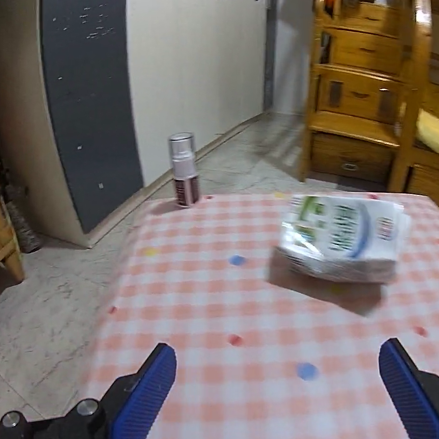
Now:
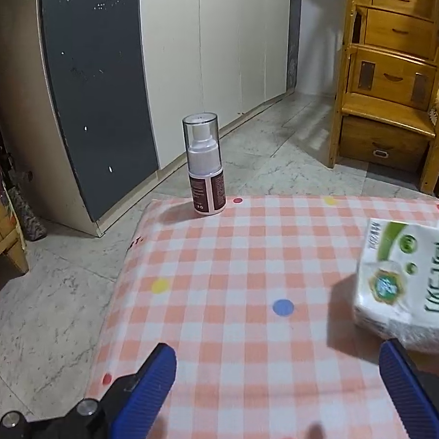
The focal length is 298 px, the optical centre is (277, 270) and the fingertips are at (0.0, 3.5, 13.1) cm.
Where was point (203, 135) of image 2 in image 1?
[183, 148]
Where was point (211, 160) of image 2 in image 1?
[189, 166]
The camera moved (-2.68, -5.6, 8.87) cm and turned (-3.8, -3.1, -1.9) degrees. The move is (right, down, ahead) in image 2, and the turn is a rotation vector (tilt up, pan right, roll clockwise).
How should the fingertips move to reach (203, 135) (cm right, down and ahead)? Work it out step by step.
Match in image 1: (183, 148)
Lens distortion: too large to triangulate
Depth ≈ 23.3 cm
Right of the camera ≈ -6.4 cm
Down from the camera ≈ -11.7 cm
Offset = (right, down, depth) − fingertips = (-6.4, -11.7, 23.3) − (0.0, 3.5, 13.1) = (-6.4, -15.2, 10.2) cm
If I closed now, would that point be between the fingertips? no
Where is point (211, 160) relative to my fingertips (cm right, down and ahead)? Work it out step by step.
Match in image 1: (189, 166)
Lens distortion: too large to triangulate
Depth ≈ 24.8 cm
Right of the camera ≈ -5.8 cm
Down from the camera ≈ -9.8 cm
Offset = (right, down, depth) − fingertips = (-5.8, -9.8, 24.8) − (0.0, 3.5, 13.1) = (-5.8, -13.3, 11.7) cm
If I closed now, would that point be between the fingertips? no
